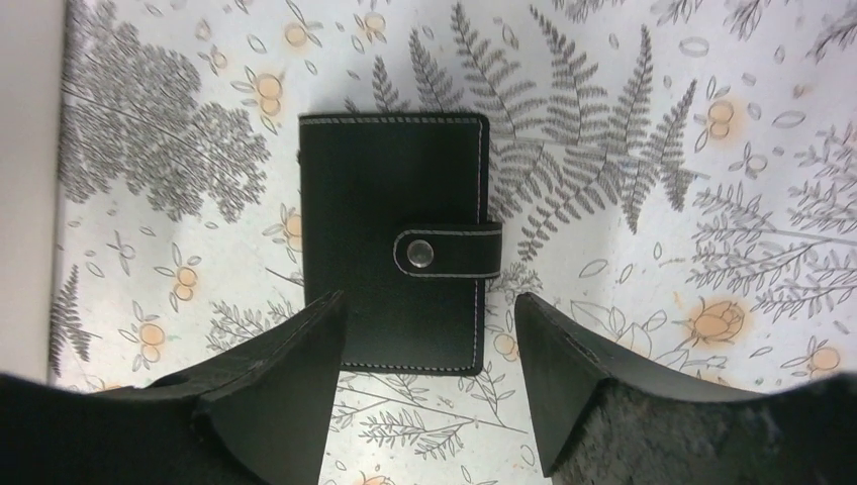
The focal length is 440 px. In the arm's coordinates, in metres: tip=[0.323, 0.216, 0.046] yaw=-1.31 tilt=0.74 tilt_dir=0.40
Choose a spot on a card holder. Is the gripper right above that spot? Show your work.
Card holder: pixel (402, 239)
Going straight down, the gripper lands at: (437, 287)
Offset right in the image ≈ -0.013 m
Offset up in the image ≈ 0.019 m
Image right, in the arm's axes = (cos(yaw), sin(yaw)) = (cos(-1.31), sin(-1.31)) = (0.258, -0.966)
Image up, in the arm's axes = (-sin(yaw), cos(yaw)) = (0.966, 0.258)
Move = offset right × image right + offset up × image up = -0.013 × (0.258, -0.966) + 0.019 × (0.966, 0.258) = (0.015, 0.017) m
New position = tip + move = (0.323, 0.216) + (0.015, 0.017) = (0.338, 0.233) m
Distance to move = √(0.015² + 0.017²) = 0.023 m
Lined up (within 0.02 m)? 0.023 ≥ 0.02, so no
